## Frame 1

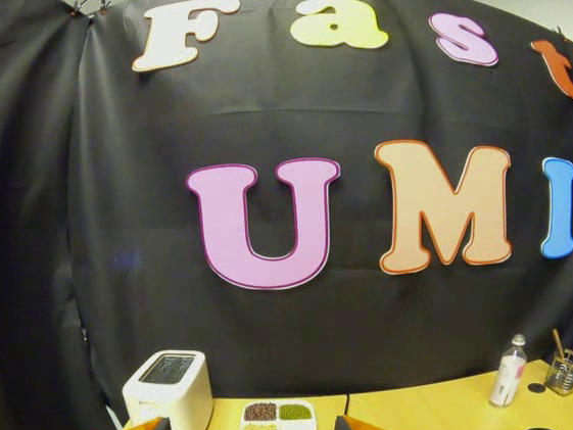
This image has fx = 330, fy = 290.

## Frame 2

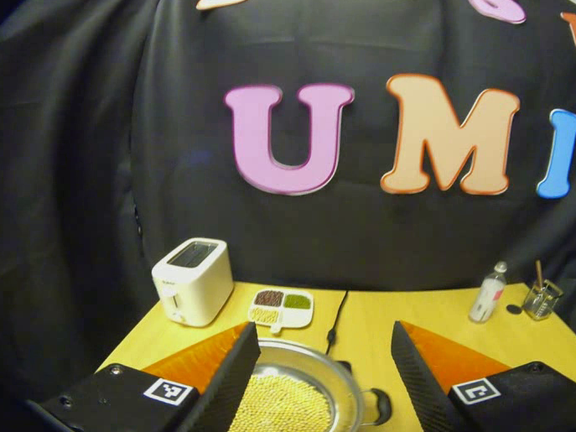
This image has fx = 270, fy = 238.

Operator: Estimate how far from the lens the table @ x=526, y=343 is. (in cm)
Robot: 39.2
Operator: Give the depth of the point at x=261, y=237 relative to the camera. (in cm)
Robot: 70.9
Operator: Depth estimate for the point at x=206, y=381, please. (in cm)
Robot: 8.0
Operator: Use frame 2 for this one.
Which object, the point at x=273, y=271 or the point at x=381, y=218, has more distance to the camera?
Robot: point at x=273, y=271
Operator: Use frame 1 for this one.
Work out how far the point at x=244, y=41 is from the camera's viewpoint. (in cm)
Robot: 69.5
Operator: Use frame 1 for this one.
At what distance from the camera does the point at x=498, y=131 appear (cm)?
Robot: 65.3
